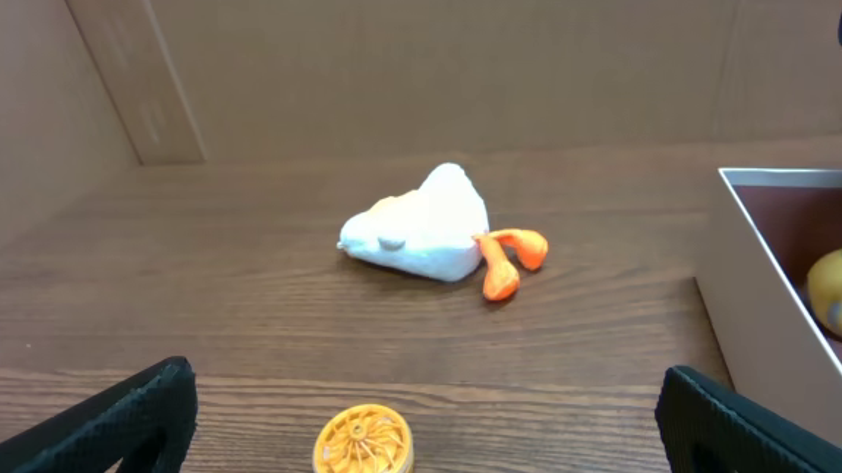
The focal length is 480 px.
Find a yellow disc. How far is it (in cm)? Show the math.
Position in the image: (365, 438)
Opposite edges: (318, 440), (410, 440)
Apparent size = 410 - 318 = 92 px
Physical size ≈ 4.9 cm
Depth = focal length * physical size / apparent size = 480 * 4.9 / 92 = 25.6 cm
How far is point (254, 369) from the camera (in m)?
0.325
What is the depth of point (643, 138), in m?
0.583
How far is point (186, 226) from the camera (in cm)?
51.6
